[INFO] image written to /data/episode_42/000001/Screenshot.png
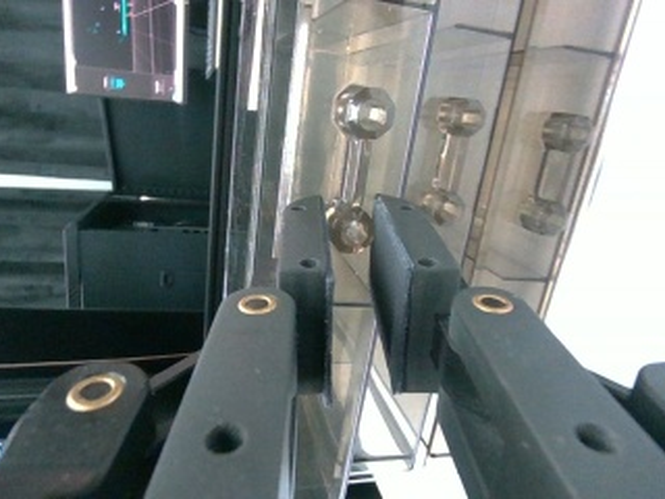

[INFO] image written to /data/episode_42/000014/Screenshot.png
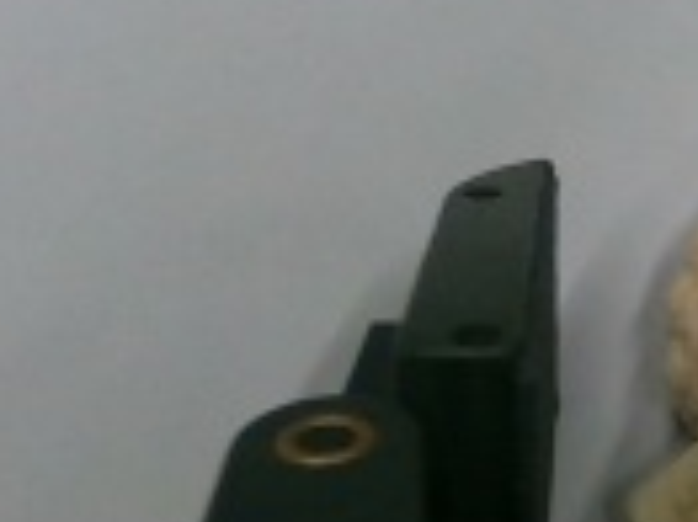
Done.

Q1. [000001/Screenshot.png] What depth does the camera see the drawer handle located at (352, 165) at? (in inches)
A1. approx. 4.5 inches

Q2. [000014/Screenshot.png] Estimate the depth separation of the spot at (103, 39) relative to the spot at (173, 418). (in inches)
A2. approx. 0.9 inches

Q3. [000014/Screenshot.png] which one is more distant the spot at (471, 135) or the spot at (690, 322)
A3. the spot at (471, 135)

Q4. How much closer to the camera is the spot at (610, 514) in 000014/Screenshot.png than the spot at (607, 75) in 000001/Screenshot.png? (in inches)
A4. 1.5 inches

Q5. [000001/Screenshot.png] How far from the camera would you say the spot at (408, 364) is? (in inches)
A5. approx. 3.5 inches

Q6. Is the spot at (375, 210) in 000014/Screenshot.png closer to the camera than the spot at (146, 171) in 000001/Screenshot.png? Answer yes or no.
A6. yes

